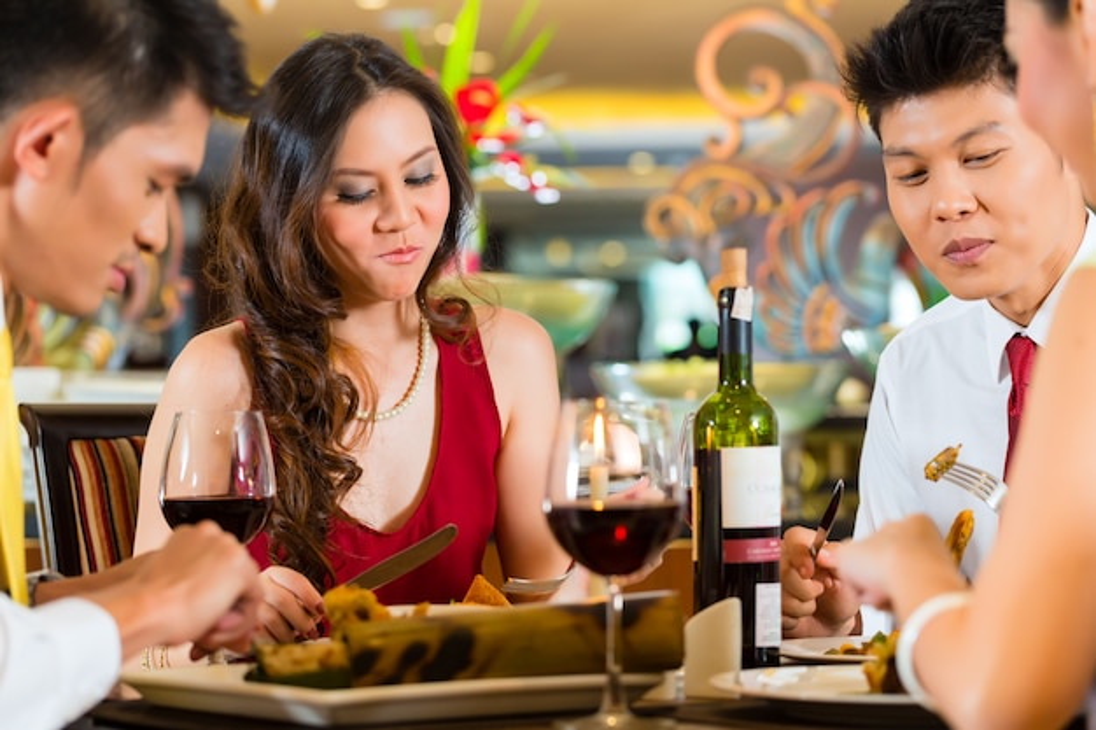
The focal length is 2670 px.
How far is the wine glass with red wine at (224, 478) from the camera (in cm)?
212.1
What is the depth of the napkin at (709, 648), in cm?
205.3
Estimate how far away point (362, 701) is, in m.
1.902
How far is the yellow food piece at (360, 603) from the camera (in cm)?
199.6
